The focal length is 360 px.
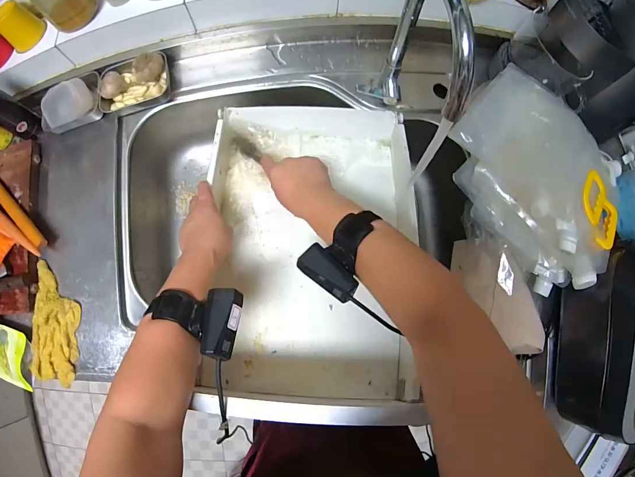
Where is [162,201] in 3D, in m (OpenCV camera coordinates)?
(-0.320, -0.081, 0.693)

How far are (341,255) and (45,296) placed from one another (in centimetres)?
50.5

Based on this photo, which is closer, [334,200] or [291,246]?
[334,200]

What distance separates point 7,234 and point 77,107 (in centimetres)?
27.0

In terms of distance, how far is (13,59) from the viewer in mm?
434

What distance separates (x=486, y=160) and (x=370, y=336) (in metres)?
0.293

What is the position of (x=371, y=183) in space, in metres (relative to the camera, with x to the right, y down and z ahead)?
(0.093, -0.092, 0.594)

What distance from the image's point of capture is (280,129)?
0.599 m

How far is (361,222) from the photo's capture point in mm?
394

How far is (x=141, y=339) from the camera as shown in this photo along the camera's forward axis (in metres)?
0.299

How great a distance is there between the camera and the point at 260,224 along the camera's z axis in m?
0.559

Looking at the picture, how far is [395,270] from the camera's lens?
37.5cm

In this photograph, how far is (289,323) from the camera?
502 mm

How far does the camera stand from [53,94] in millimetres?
476

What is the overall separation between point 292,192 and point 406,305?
0.694ft

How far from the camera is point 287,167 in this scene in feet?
1.573

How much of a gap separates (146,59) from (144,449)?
0.567m

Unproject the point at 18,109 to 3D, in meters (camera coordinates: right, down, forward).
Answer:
(-0.560, -0.275, 0.481)

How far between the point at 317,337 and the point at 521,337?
0.361 m
